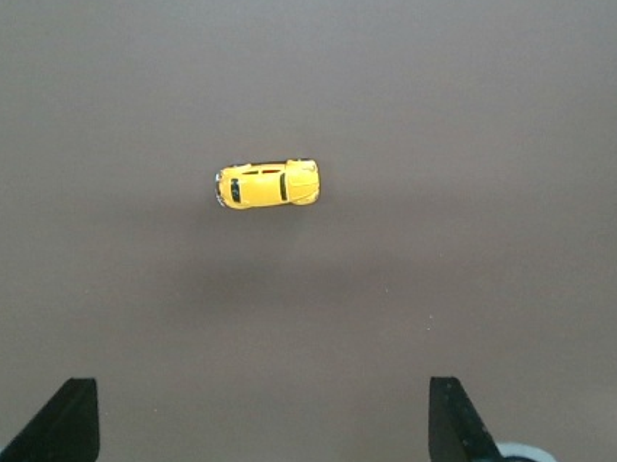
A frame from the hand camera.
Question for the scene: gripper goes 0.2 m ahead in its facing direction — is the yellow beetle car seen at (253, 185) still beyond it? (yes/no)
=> yes
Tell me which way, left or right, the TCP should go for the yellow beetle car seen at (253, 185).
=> From the hand's current position, the yellow beetle car seen at (253, 185) is to the left.
